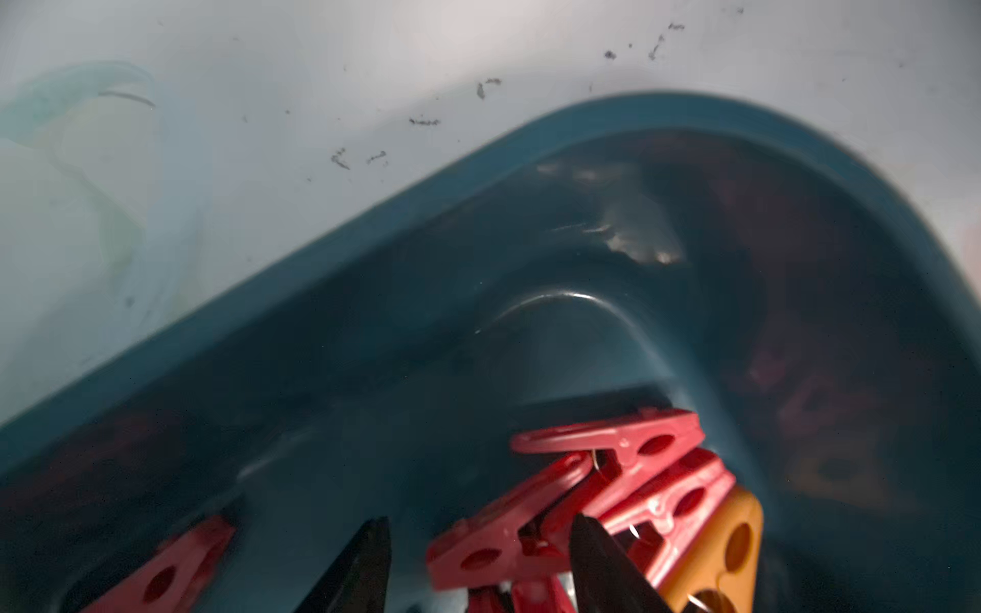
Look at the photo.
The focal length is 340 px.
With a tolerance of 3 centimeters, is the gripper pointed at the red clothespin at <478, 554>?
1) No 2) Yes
2)
